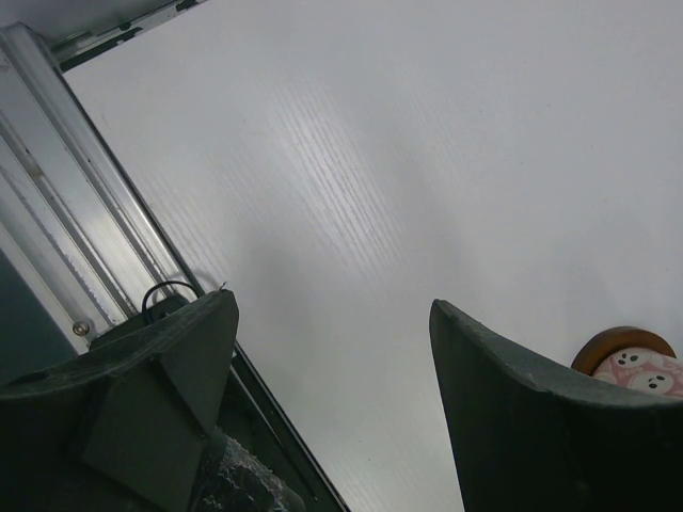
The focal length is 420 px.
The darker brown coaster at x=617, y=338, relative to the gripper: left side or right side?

right

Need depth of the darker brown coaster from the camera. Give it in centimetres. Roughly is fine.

35 cm

